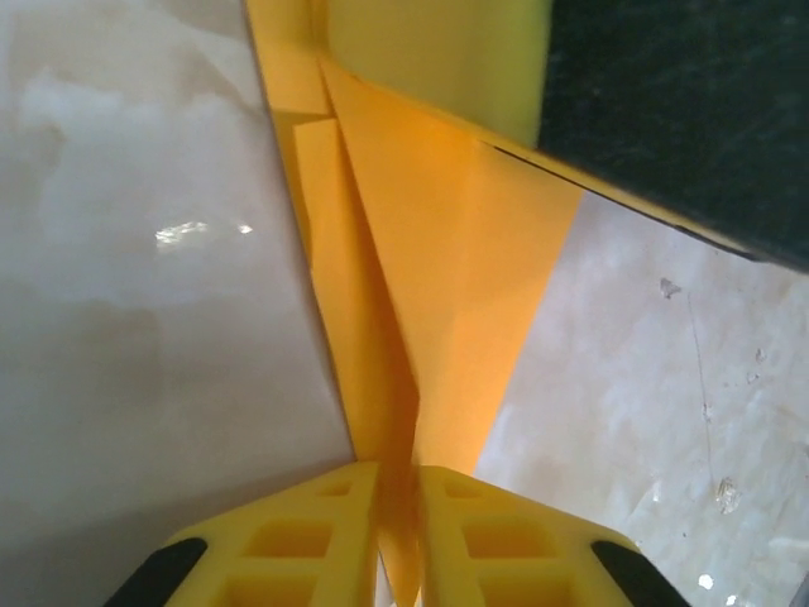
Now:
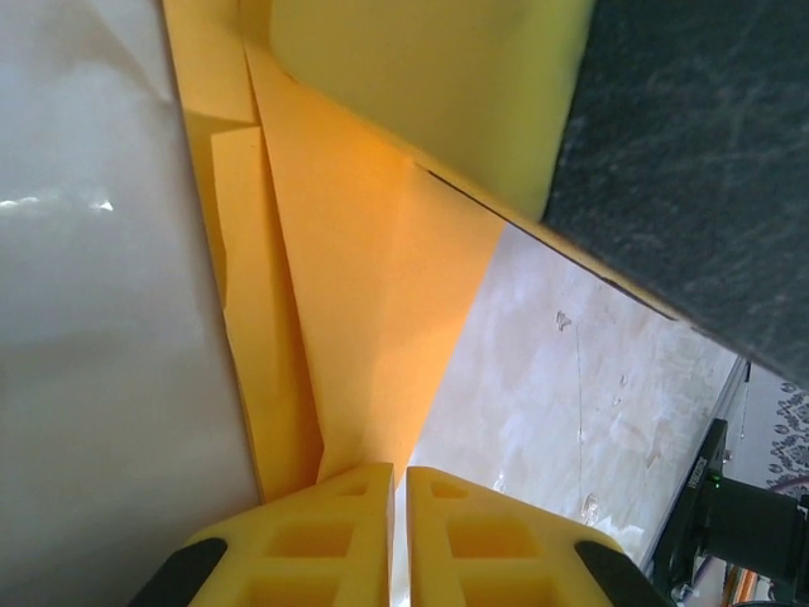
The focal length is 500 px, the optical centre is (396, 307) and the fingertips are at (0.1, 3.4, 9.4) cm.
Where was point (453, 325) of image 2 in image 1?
[532, 291]
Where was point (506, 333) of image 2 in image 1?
[599, 300]
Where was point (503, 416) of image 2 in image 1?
[603, 386]
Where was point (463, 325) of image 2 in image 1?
[544, 291]
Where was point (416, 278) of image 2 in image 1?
[488, 251]
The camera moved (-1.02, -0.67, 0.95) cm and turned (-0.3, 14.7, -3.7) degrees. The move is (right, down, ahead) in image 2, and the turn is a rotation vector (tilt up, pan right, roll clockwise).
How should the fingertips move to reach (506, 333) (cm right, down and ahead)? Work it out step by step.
Match in image 1: (599, 300)
Lens distortion: small
Corrected for the turn = (599, 300) rotated by (0.3, -14.7, 3.7) degrees = (461, 306)
Disparity in x = 461 - 506 = -45 px
Pixels from centre = 461 - 396 = 65 px
Depth = (focal length * move right - pixels from centre * move ahead) / disparity = (500 * (-1.02) - 65 * 0.95) / (-45) = (-510 - 61.75) / (-45) = -571.75 / (-45) = 12.7 cm
Right of the camera = (x - centre x) * depth / focal length = (506 - 396) * 12.7 / 500 = 2.8 cm
Down from the camera = (y - centre y) * depth / focal length = (333 - 307) * 12.7 / 500 = 0.7 cm
Offset = (right, down, depth) - fingertips = (2.8, 0.7, 12.7) - (0.1, 3.4, 9.4) = (2.7, -2.7, 3.3) cm
Between the fingers? no
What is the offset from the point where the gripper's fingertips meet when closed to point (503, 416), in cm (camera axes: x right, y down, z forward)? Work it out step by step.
Match in image 1: (603, 386)
Lens distortion: small
Corrected for the turn = (603, 386) rotated by (0.3, -14.7, 3.7) degrees = (459, 386)
Disparity in x = 459 - 503 = -44 px
Pixels from centre = 459 - 396 = 63 px
Depth = (focal length * move right - pixels from centre * move ahead) / disparity = (500 * (-1.02) - 63 * 0.95) / (-44) = (-510 - 59.85) / (-44) = -569.85 / (-44) = 13.0 cm
Right of the camera = (x - centre x) * depth / focal length = (503 - 396) * 13.0 / 500 = 2.8 cm
Down from the camera = (y - centre y) * depth / focal length = (416 - 307) * 13.0 / 500 = 2.8 cm
Offset = (right, down, depth) - fingertips = (2.8, 2.8, 13.0) - (0.1, 3.4, 9.4) = (2.7, -0.6, 3.6) cm
Between the fingers? no
